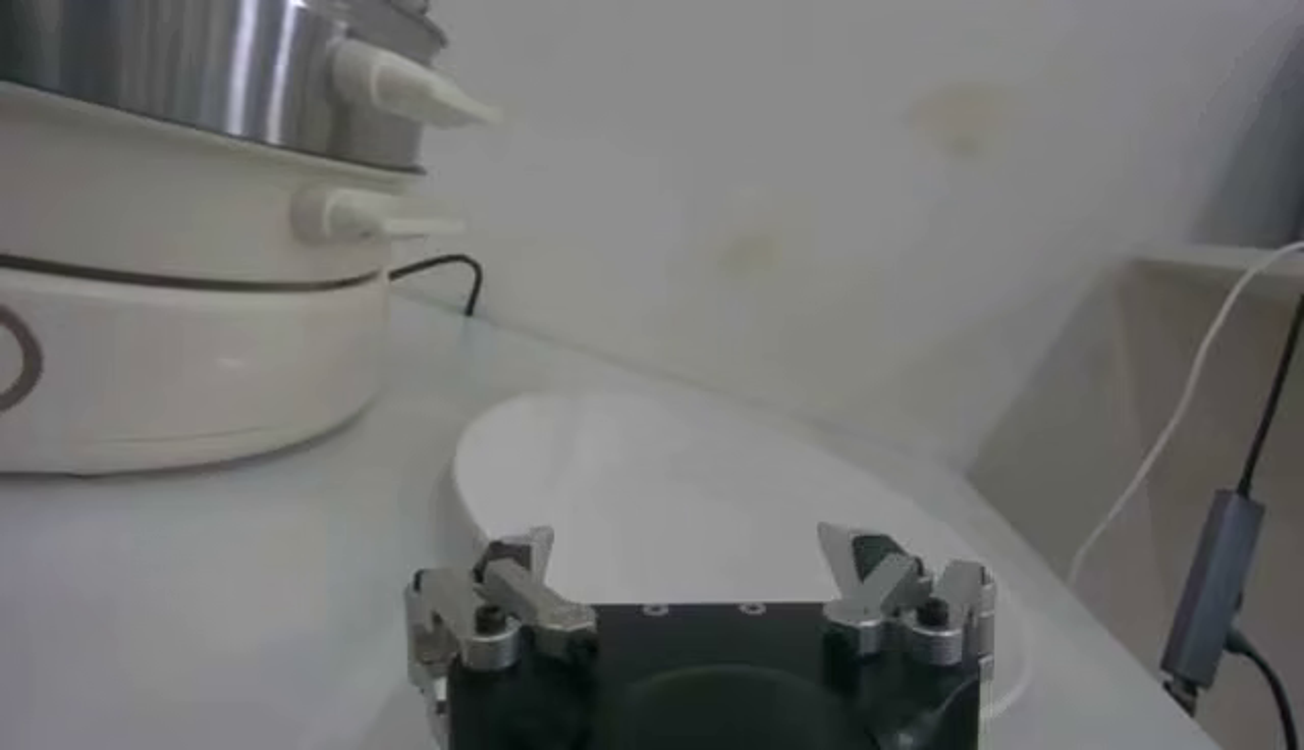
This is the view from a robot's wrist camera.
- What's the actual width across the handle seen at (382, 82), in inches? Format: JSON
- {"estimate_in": 0.9}
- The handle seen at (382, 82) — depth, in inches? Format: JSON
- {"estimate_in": 10.9}
